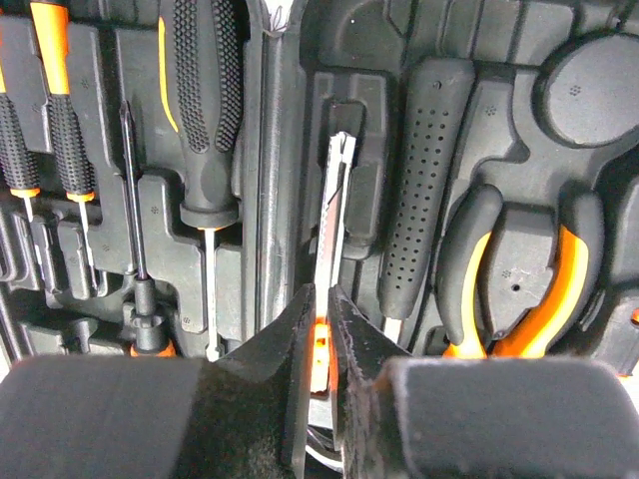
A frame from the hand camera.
tool tip to the larger screwdriver at 198,47 (centimeters):
10
the slim screwdriver at 74,165 left/right of gripper:
left
the slim screwdriver at 74,165 along-axis offset from fingertips (centimeters):
5
